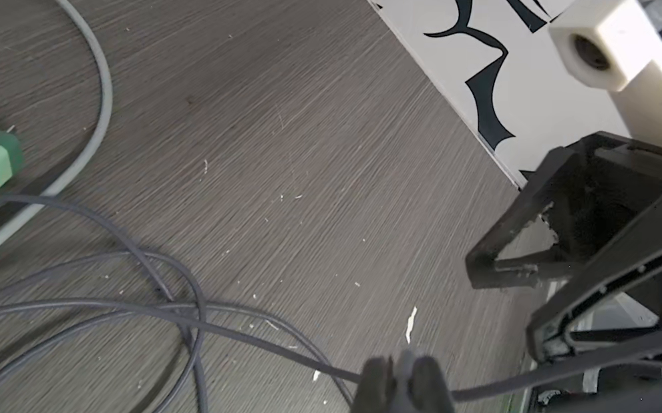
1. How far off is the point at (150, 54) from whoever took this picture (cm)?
About 41.6 centimetres.
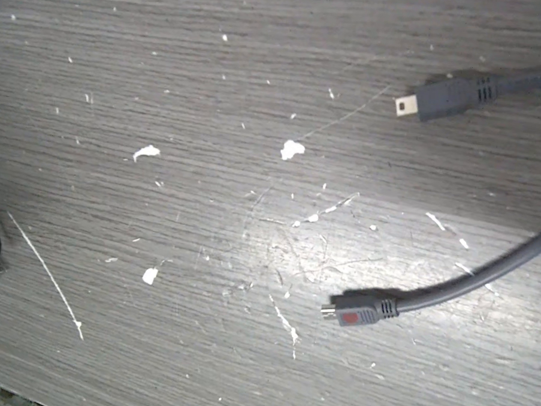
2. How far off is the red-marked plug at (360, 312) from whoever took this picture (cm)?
About 16.6 centimetres.
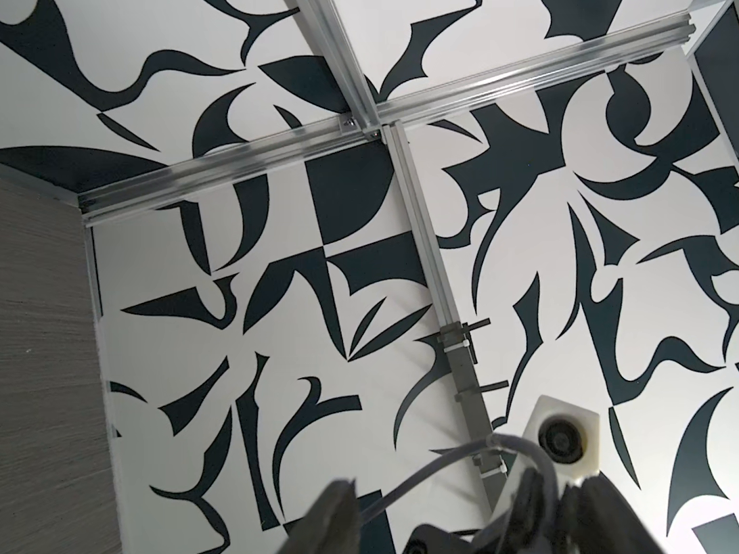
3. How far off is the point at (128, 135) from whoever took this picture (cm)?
About 65.5 centimetres.
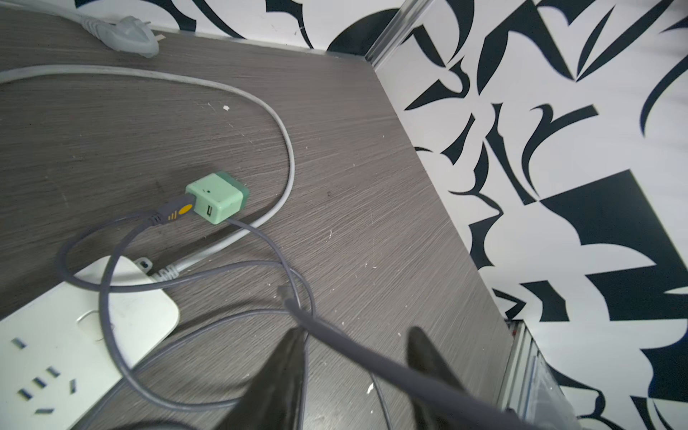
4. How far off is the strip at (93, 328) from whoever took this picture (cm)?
About 16.5 centimetres.
